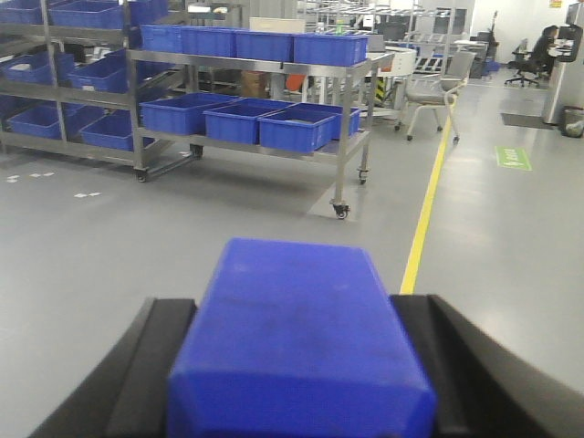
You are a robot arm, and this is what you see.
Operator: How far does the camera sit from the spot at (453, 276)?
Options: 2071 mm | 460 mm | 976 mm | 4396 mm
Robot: 2071 mm
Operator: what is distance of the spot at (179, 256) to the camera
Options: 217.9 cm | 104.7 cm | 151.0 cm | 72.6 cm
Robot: 217.9 cm
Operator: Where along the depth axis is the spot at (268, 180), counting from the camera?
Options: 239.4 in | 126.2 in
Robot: 126.2 in
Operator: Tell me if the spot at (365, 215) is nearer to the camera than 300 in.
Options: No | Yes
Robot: Yes
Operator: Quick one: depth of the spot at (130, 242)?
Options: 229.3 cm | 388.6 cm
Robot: 229.3 cm
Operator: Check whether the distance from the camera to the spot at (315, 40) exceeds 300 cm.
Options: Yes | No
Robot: No
